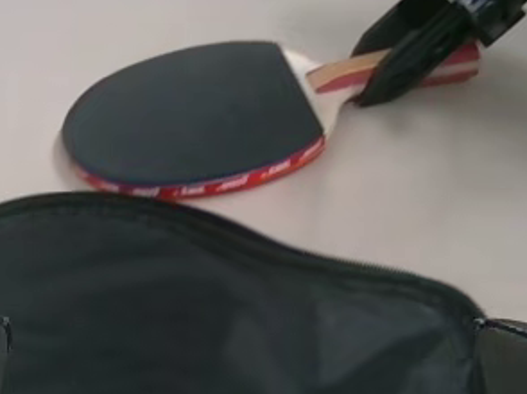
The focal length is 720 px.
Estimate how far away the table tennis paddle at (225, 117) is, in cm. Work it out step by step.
Physical span: about 16.6 cm
Endpoints: (64, 140), (348, 100)
Apparent span = sqrt((348 - 64)^2 + (140 - 100)^2) = 287 px
Depth = focal length * physical span / apparent span = 720 * 16.6 / 287 = 41.6 cm
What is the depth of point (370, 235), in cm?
34.0
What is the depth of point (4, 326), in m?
0.104
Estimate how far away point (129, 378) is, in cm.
28.7
